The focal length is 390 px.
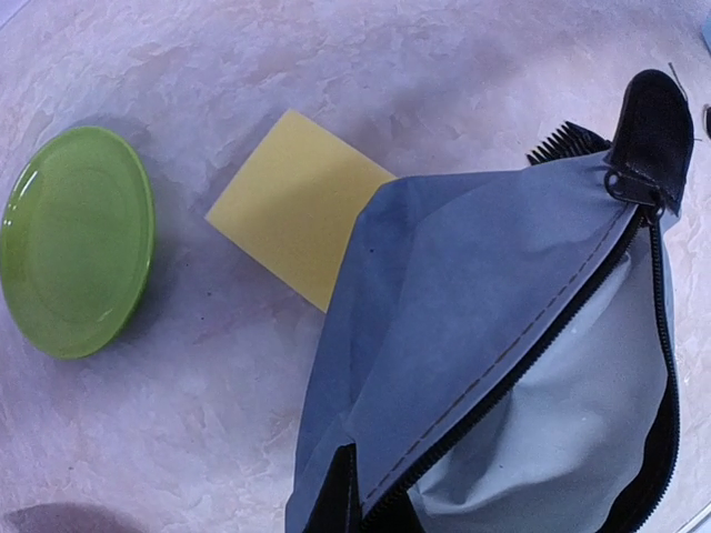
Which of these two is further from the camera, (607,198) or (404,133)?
(404,133)

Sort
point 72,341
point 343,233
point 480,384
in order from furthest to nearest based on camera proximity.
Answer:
1. point 72,341
2. point 343,233
3. point 480,384

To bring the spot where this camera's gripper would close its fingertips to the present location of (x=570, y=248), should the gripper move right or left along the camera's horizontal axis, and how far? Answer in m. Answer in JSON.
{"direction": "right", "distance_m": 0.048}

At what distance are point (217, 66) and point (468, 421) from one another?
245 millimetres

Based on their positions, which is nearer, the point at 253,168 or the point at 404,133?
the point at 253,168

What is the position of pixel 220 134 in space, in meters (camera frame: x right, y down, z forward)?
(-0.081, -0.079, 0.216)

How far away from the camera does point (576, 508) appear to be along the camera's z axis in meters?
0.162

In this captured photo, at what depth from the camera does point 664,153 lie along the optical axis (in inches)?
3.02

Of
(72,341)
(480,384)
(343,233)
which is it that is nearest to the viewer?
(480,384)

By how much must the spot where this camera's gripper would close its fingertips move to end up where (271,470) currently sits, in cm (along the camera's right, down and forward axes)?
(-5.0, 6.6, 10.8)

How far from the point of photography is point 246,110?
216 mm

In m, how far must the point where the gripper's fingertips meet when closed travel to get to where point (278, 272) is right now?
0.103

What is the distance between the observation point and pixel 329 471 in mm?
78

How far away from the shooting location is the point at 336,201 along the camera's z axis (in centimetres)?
17.8

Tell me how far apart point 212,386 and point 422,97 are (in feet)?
0.674

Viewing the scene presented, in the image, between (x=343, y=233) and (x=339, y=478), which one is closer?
(x=339, y=478)

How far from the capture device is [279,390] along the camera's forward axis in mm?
205

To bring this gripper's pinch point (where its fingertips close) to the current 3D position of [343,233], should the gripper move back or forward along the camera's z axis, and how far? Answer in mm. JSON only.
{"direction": "forward", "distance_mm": 82}

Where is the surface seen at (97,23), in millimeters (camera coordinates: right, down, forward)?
(-215, -202, 231)

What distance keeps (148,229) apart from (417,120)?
0.163 metres

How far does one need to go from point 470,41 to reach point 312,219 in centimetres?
15.4

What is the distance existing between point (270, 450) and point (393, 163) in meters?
0.175

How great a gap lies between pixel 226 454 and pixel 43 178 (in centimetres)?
22.4

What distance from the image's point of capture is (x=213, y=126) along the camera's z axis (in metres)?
0.217

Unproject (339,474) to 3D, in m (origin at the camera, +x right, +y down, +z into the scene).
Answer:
(-0.004, 0.045, 0.077)

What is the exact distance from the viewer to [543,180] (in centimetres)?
9.5

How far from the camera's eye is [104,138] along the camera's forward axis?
202 mm
